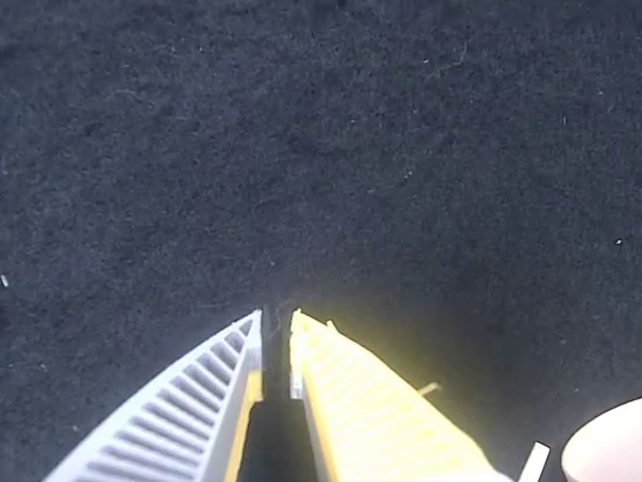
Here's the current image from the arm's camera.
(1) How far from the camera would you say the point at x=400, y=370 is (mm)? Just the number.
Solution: 161
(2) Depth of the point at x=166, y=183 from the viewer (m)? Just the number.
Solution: 0.146
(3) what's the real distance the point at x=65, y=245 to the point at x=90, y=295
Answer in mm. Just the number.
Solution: 14
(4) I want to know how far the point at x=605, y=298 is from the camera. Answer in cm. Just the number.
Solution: 18.2
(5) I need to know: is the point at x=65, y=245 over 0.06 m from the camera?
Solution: yes
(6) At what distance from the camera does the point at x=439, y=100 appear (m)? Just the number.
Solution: 0.170
